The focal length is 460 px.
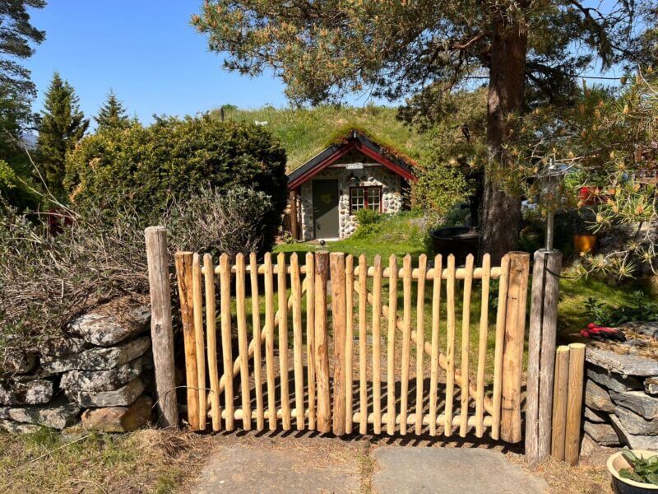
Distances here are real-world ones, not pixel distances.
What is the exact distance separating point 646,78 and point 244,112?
2633 centimetres

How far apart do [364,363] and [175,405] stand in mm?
1552

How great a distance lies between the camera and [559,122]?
4320 mm

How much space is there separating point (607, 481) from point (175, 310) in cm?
363

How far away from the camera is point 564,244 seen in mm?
9305

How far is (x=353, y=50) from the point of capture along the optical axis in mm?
5211

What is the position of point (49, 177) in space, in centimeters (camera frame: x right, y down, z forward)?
(-1123, -279, 1856)

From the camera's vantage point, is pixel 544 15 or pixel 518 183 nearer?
pixel 518 183

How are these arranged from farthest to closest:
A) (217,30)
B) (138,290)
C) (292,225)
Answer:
(292,225) > (217,30) > (138,290)

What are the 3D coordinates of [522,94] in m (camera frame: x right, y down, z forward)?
(2.93, -2.31, 6.98)

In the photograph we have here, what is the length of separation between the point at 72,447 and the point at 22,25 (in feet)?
82.8

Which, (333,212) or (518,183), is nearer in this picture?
(518,183)

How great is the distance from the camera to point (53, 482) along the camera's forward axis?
305 centimetres

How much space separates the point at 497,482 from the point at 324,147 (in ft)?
46.1

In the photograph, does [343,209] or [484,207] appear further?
[343,209]

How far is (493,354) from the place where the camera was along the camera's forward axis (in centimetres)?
548

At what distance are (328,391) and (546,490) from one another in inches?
63.7

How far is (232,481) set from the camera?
3193 mm

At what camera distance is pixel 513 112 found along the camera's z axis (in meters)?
5.66

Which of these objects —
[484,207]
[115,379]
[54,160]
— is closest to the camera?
[115,379]

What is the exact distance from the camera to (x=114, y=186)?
6.64 meters

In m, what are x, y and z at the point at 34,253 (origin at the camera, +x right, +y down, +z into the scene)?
(-2.51, 0.05, 3.93)

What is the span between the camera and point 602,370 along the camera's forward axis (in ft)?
10.5
